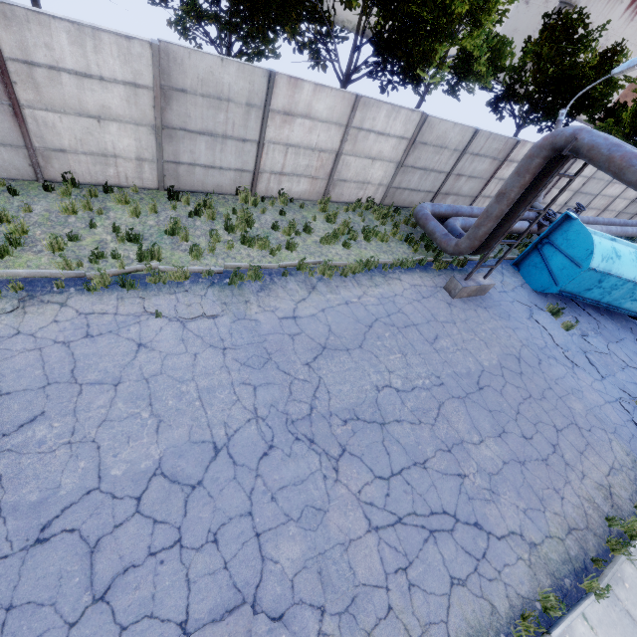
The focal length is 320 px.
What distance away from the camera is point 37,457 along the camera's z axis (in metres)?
4.65

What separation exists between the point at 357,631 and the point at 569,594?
4.11m

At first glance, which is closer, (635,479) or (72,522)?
(72,522)

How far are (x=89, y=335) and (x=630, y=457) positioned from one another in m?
13.2

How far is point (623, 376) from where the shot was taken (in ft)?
35.7

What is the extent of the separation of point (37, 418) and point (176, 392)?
2.00 metres

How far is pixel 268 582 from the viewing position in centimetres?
450

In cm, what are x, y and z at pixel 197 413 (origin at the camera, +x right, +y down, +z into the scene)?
(-219, 172, 576)

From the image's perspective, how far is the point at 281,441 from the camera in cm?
588

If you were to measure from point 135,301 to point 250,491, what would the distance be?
464 centimetres

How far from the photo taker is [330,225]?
38.2ft

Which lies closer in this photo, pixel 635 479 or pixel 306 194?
pixel 635 479

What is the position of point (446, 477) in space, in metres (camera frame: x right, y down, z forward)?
(2.57, 3.20, 6.41)

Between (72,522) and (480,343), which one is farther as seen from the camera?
(480,343)

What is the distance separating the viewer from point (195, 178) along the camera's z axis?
1005cm

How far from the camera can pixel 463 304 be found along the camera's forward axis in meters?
10.9

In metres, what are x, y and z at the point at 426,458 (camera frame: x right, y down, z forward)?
(2.22, 2.88, 6.56)

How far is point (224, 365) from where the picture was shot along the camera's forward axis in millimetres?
6559

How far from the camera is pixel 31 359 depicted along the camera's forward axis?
5.51 metres

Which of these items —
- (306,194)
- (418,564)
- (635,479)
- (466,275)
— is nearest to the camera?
(418,564)

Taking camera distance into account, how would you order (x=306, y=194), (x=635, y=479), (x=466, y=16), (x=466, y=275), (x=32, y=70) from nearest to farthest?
(x=32, y=70) → (x=635, y=479) → (x=466, y=275) → (x=306, y=194) → (x=466, y=16)

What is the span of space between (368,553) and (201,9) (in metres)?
15.2

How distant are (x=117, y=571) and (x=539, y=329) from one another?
12941mm
